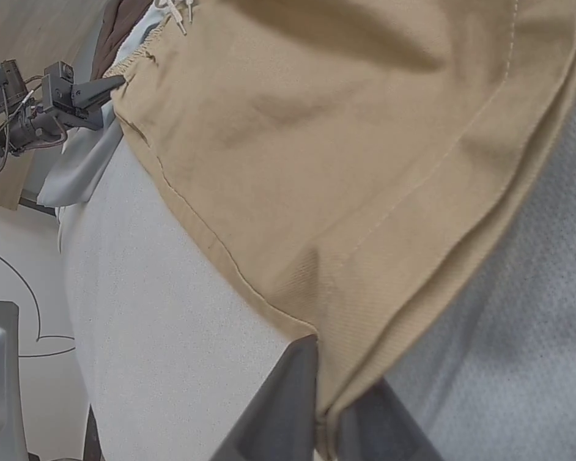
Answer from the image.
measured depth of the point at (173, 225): 204 mm
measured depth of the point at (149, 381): 188 mm
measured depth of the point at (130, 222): 269 mm
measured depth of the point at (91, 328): 298 mm
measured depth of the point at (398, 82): 101 mm
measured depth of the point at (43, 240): 915 mm
